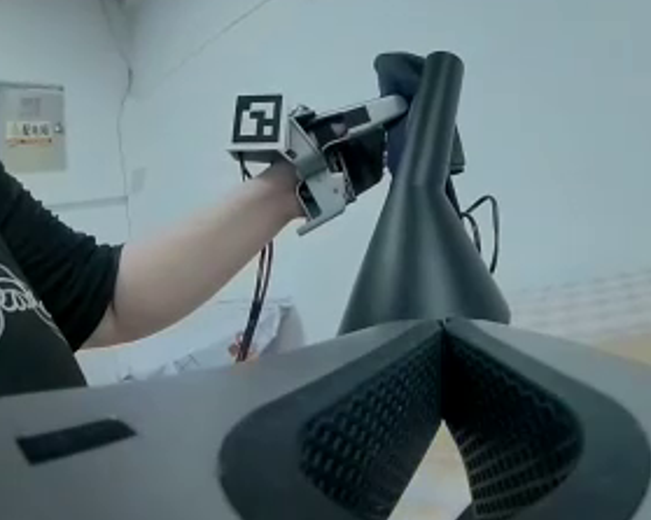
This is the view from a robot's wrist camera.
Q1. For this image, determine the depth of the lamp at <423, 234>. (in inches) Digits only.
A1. 10.0

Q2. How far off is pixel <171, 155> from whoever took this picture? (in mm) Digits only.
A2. 2119

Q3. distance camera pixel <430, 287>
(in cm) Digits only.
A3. 23.9

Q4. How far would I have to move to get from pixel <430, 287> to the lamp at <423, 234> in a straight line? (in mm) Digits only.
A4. 40

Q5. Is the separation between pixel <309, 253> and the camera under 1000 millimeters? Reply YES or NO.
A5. NO

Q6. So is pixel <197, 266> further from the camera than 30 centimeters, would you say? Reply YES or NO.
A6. YES

